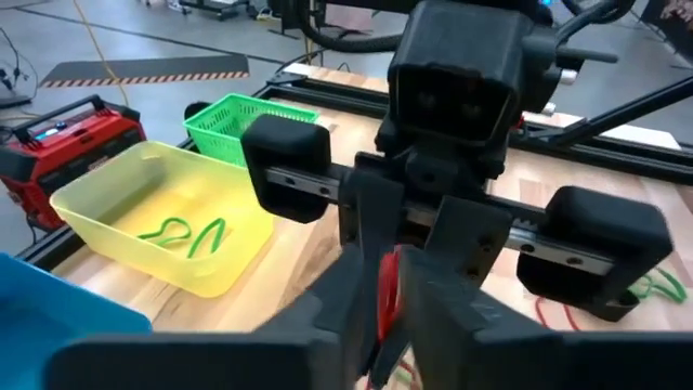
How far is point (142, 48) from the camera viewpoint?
10.285 feet

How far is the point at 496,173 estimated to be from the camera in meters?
0.159

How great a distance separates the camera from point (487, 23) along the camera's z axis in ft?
0.417

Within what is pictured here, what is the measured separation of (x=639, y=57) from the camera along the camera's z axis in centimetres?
360.4

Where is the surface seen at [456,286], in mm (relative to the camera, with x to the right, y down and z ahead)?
(23, 19, 76)

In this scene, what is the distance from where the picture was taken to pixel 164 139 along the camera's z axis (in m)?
2.058

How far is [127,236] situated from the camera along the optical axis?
0.975 ft

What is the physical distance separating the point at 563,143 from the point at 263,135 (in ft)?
1.735

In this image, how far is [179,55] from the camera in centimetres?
303.4

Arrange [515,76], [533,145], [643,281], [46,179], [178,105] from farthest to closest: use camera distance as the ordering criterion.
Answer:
[178,105], [46,179], [533,145], [643,281], [515,76]

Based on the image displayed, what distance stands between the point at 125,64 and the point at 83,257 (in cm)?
316.1

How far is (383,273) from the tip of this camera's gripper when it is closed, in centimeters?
3.0

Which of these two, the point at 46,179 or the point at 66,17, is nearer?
the point at 46,179

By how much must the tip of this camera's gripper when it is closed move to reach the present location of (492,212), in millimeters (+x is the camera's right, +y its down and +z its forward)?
(46, -13, 29)

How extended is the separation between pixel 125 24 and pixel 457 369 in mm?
4621

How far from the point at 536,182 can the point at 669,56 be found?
15.432 feet

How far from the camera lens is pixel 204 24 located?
3.755 meters

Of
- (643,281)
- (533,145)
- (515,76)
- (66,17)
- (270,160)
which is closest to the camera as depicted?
(515,76)

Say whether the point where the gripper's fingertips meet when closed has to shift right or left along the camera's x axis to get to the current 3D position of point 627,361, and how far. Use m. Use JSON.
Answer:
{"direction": "right", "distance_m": 0.018}

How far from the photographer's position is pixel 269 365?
0.036 meters

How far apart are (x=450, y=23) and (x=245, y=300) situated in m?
0.290

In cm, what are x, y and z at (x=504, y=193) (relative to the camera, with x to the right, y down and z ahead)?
(21.0, -0.7, 47.6)

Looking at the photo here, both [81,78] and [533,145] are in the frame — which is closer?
[533,145]

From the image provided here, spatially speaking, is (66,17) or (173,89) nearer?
(173,89)

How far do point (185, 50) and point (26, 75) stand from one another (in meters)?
1.160

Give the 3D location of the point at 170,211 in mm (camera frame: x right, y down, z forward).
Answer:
(-211, 16, 411)

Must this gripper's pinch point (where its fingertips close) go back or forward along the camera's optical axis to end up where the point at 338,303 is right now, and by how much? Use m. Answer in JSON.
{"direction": "back", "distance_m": 0.041}
